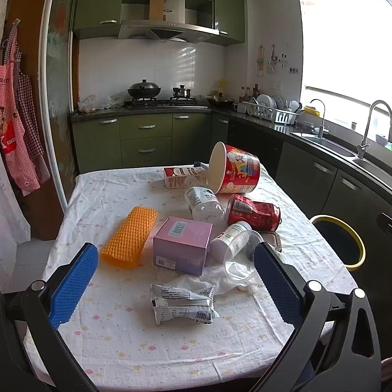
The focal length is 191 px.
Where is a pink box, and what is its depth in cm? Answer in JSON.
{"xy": [182, 245], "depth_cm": 25.6}
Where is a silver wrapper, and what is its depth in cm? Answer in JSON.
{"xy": [182, 304], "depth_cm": 21.0}
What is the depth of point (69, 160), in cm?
130.8
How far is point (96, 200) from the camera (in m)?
0.454
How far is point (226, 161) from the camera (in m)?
0.421
